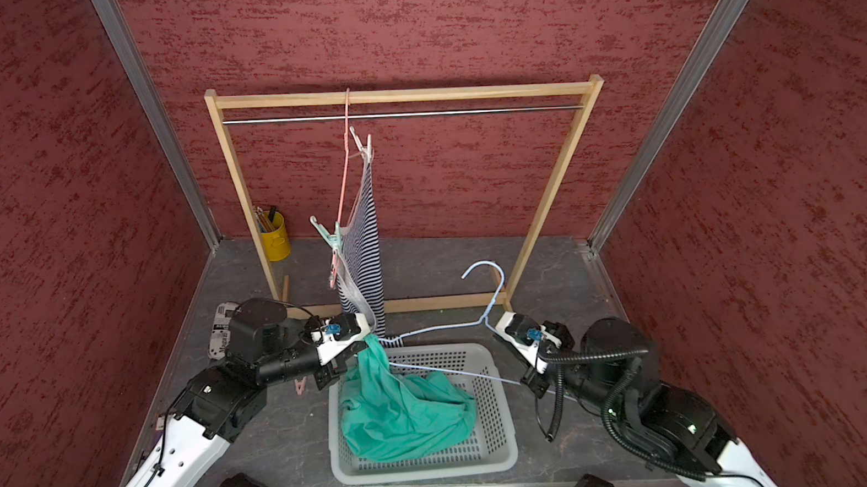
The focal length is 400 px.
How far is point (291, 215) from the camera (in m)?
1.189
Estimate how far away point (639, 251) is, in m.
1.072
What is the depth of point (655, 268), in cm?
100.4
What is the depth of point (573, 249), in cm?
121.8
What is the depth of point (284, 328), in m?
0.525
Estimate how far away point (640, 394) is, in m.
0.443
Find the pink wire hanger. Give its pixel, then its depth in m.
(332, 280), 0.592 m
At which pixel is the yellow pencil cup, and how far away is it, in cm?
(277, 248), 112.3 cm
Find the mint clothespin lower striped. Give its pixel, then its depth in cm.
(335, 240), 60.7 cm
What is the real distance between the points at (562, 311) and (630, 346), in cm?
66.6
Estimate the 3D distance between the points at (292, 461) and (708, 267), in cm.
96.5
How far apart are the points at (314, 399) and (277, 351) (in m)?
0.428
